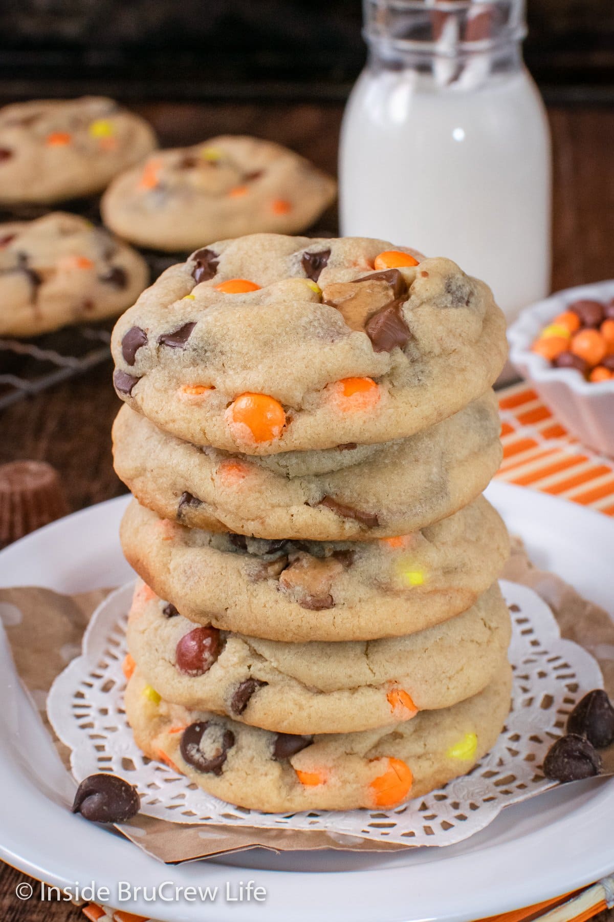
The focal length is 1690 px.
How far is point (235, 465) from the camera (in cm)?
34.7
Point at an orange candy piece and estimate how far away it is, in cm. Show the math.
Pixel: (258, 416)
Opposite edges: (231, 404), (283, 427)
Size in pixels = sqrt((283 - 231)**2 + (427 - 404)**2) = 57 px
Real size ~ 1.1 cm
Distance from the camera = focal length * real size / size in pixels = 1690 * 1.1 / 57 = 32.6 cm
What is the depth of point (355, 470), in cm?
35.0
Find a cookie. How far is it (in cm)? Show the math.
Pixel: (306, 345)
Opposite edges: (115, 353), (504, 334)
Size in pixels = sqrt((504 - 115)**2 + (353 - 334)**2) = 389 px
Real size ~ 7.9 cm
Distance from the camera = focal length * real size / size in pixels = 1690 * 7.9 / 389 = 34.3 cm
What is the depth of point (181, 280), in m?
0.372
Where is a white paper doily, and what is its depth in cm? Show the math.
Pixel: (401, 825)
Opposite edges: (61, 737), (563, 728)
Size in pixels = sqrt((563 - 61)**2 + (737 - 728)**2) = 502 px
Real size ~ 11.5 cm
Distance from the camera = focal length * real size / size in pixels = 1690 * 11.5 / 502 = 38.7 cm
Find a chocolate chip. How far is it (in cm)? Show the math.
Pixel: (106, 798)
Opposite edges: (74, 796), (140, 802)
Size in pixels = sqrt((140 - 74)**2 + (802 - 796)**2) = 66 px
Real size ~ 1.4 cm
Distance from the camera = focal length * real size / size in pixels = 1690 * 1.4 / 66 = 35.8 cm
